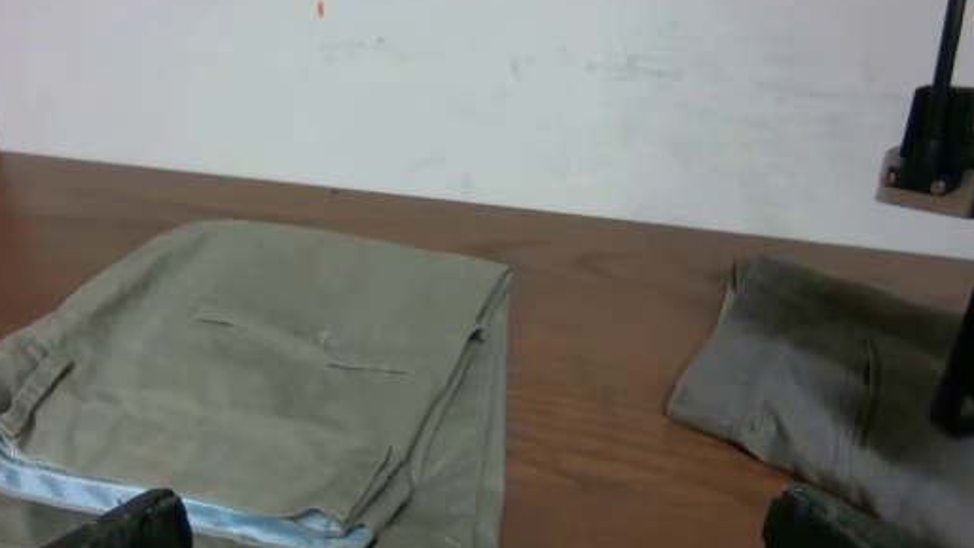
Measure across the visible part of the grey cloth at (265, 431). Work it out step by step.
Real size: about 22.7 cm
Endpoints: (12, 431), (503, 431)
Size in the image = 503 - 12 = 491 px
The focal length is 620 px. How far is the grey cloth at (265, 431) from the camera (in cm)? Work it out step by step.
Depth = focal length * real size / size in the image = 620 * 22.7 / 491 = 28.7 cm
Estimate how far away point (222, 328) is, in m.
0.34
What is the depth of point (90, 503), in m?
0.26
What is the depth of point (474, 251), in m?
0.52
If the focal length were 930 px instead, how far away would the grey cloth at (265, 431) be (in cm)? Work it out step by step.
Depth = focal length * real size / size in the image = 930 * 22.7 / 491 = 43.0 cm
